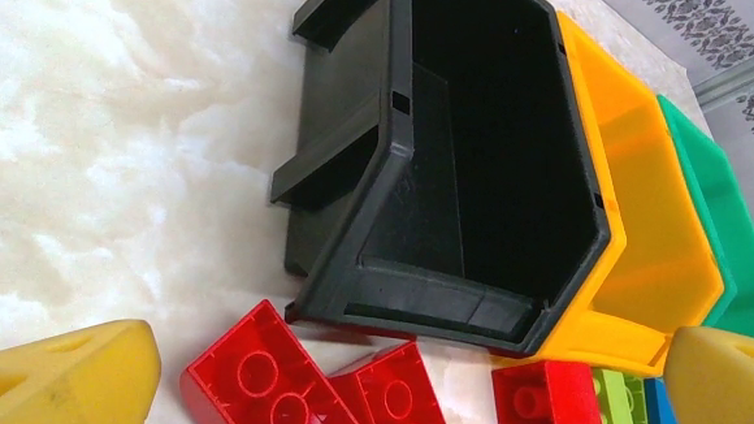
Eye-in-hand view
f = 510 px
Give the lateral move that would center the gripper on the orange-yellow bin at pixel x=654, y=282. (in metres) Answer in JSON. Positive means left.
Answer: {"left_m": -0.15}
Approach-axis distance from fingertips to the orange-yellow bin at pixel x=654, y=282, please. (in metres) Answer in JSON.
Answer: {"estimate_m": 0.17}
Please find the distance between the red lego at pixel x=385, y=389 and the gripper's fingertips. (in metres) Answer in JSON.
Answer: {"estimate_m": 0.10}
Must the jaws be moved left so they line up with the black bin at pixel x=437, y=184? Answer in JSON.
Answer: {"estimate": false}
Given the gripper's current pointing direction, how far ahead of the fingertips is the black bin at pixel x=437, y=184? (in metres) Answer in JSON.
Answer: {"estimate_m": 0.17}
